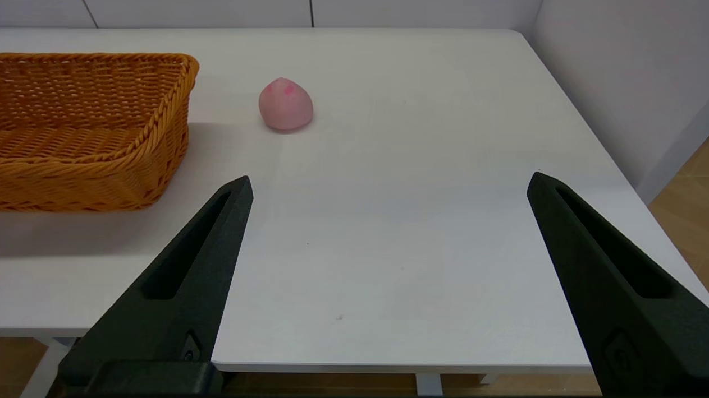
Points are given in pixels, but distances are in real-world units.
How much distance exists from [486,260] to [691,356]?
246 millimetres

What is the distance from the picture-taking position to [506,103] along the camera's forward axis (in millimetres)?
477

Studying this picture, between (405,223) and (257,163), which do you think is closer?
(405,223)

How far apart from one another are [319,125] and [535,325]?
311 millimetres

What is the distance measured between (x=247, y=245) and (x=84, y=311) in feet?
0.42

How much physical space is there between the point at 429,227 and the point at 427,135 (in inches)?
5.65

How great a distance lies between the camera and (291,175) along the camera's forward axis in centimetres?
38.2

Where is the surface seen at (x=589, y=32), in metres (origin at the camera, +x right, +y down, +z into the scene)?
(0.314, -0.224, 0.482)

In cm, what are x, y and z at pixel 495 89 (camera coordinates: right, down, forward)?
(19.7, -15.2, 50.3)

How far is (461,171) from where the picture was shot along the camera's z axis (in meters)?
0.38

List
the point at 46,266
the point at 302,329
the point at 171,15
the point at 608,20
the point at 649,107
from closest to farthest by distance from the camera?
the point at 302,329, the point at 46,266, the point at 649,107, the point at 608,20, the point at 171,15

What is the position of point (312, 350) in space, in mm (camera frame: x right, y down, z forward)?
(-29, 106, 252)

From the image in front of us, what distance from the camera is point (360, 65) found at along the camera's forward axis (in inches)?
22.01

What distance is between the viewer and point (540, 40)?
0.62m

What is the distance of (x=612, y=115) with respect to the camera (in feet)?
1.42

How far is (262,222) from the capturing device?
1.101ft

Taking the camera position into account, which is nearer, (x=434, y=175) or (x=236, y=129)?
(x=434, y=175)

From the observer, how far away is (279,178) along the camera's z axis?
0.38 metres

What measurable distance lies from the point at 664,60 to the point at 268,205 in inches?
16.50

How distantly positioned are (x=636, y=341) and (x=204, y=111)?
0.49m

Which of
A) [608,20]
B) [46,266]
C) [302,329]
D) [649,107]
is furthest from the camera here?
[608,20]

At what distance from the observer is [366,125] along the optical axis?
443mm
